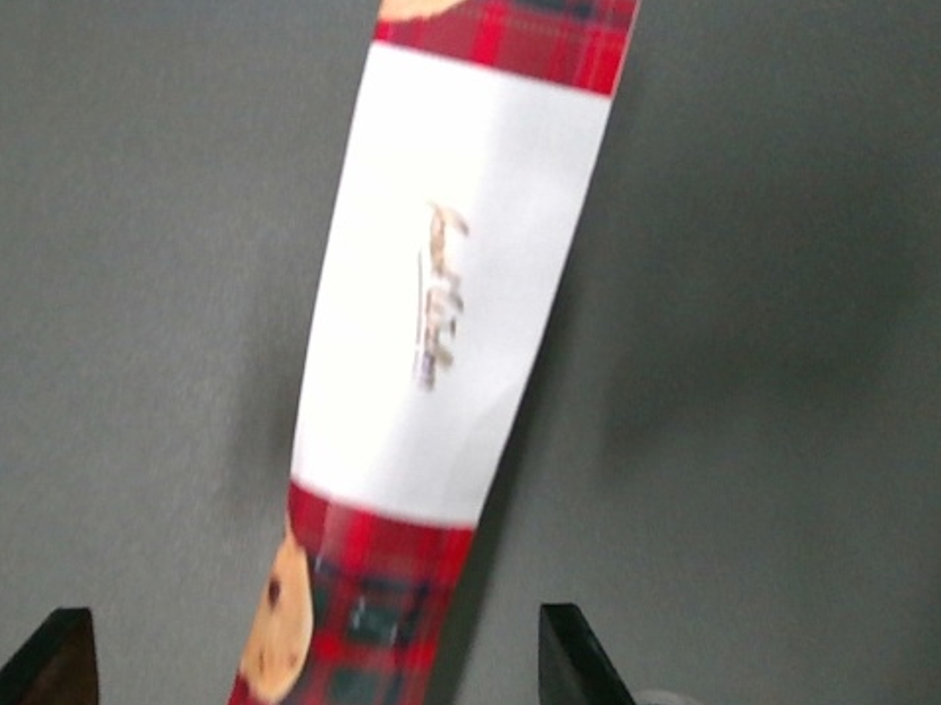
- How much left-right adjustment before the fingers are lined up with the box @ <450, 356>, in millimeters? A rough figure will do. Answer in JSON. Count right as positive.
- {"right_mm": 27}
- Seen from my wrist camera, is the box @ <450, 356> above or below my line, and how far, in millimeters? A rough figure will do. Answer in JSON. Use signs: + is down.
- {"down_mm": -57}
